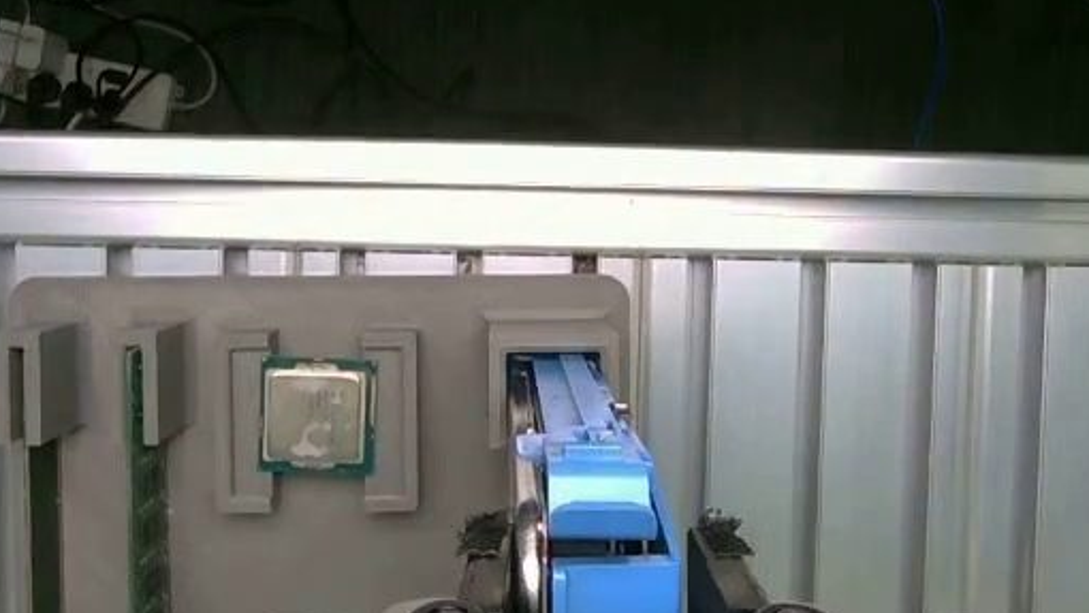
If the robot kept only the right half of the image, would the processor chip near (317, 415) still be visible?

no

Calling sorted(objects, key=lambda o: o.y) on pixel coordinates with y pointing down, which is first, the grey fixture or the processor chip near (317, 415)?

the grey fixture

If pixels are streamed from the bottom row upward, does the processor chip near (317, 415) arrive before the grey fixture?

yes

